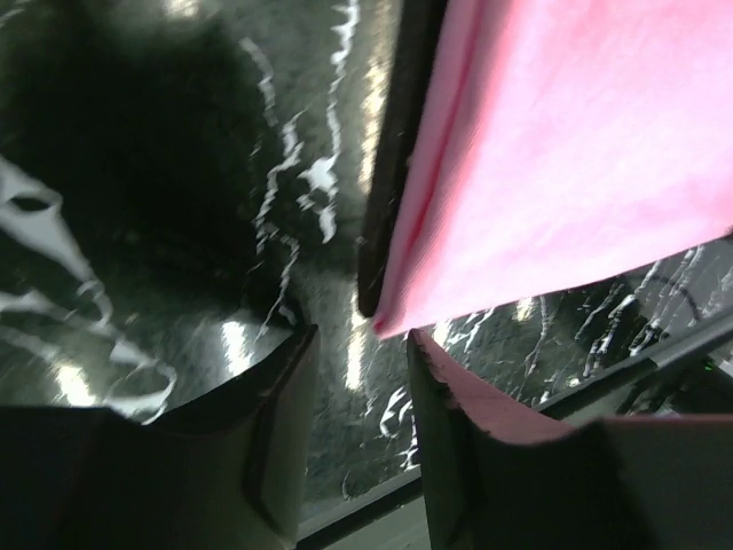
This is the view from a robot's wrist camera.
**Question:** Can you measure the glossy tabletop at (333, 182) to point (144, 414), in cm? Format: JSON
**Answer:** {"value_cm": 9.3}

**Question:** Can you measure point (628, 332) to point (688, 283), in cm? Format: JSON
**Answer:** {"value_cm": 6.2}

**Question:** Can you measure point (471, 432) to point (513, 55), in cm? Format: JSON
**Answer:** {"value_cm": 9.2}

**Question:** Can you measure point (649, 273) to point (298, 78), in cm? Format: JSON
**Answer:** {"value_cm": 26.6}

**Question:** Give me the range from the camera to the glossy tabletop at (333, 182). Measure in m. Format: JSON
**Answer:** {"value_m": 0.126}

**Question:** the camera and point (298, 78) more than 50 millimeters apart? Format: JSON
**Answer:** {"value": true}

